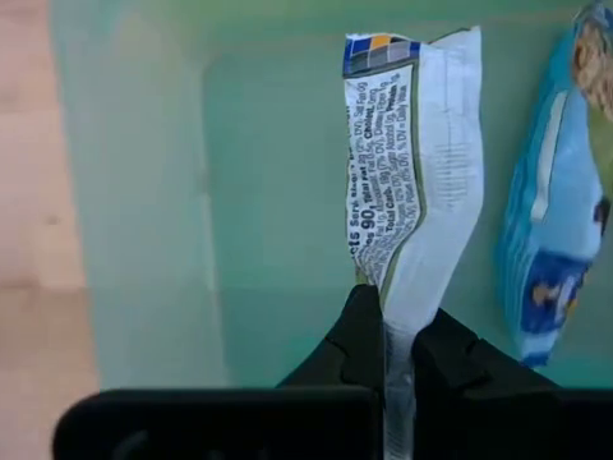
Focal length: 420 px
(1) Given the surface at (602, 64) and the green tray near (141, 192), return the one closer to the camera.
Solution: The surface at (602, 64)
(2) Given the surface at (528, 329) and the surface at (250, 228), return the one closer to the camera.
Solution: The surface at (528, 329)
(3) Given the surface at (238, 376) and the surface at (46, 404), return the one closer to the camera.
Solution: The surface at (238, 376)
